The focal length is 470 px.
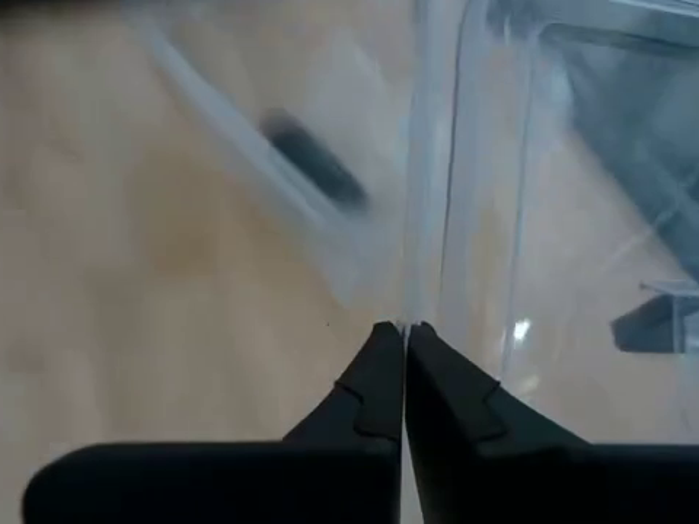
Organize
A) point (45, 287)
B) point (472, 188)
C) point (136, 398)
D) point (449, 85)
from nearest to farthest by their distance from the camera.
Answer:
point (136, 398) < point (45, 287) < point (472, 188) < point (449, 85)

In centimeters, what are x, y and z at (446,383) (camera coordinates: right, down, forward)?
(1.6, 1.9, 7.5)

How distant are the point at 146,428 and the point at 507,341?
26.1 centimetres

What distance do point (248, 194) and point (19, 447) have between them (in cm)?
24.1

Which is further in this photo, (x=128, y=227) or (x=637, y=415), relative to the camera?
(x=128, y=227)

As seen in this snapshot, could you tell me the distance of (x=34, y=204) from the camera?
1.296ft

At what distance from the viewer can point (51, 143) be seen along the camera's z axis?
427mm

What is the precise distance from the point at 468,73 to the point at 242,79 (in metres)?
0.23

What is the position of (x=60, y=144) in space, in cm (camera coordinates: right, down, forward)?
(-25.9, -10.5, 42.6)

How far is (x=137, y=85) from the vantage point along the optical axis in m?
0.47

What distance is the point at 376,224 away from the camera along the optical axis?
1.307 ft

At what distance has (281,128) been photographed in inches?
17.52

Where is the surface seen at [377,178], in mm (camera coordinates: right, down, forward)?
(26, -74, 422)

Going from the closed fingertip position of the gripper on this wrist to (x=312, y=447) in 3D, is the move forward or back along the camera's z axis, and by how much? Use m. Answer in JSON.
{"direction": "back", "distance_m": 0.073}

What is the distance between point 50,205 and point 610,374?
0.46m

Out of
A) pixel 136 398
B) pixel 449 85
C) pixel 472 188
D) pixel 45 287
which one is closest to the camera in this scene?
pixel 136 398

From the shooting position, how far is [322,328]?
0.35 m

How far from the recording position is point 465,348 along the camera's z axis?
34.9 cm

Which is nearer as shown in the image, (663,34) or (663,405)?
(663,405)

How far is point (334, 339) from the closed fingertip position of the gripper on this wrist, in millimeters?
245

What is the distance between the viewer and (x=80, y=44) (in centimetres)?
49.1

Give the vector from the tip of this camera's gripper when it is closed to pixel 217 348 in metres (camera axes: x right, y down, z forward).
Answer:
(-0.107, 0.043, 0.234)

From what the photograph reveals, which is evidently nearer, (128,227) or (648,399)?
(648,399)

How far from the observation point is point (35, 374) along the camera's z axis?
328 mm

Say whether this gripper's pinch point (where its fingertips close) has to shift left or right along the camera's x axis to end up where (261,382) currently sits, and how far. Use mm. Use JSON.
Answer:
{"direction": "left", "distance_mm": 74}

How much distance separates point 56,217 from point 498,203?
1.222 ft

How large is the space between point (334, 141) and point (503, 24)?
21.7cm
